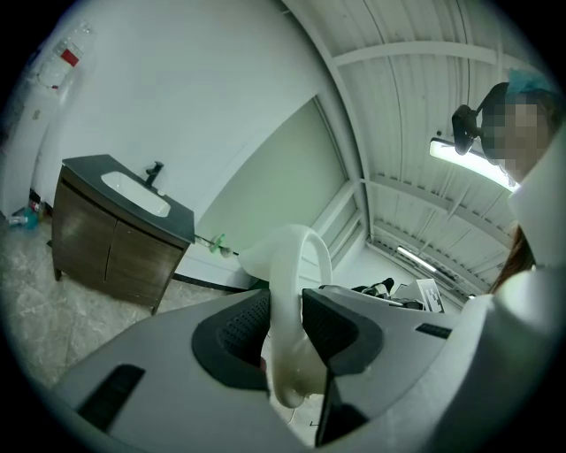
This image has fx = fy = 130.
Q1. Check if point column 349, row 247 is closer to camera than point column 350, row 133. Reply YES or NO.
A1. NO

Q2. What's the additional depth of point column 333, row 143 compared with point column 297, row 104?
A2. 0.70 m

Q3. Find the distance between point column 374, row 274 and the camera.
A3. 4.17 m

Q4. Where along the depth axis is point column 362, row 221, counting from the camera?
A4. 3.40 m

Q5. Find the real distance, not the image one, between point column 333, row 143 and point column 374, row 274.
A5. 4.66 m

Q6. Could you estimate how far point column 360, row 283 is from the camera?
A6. 4.27 m

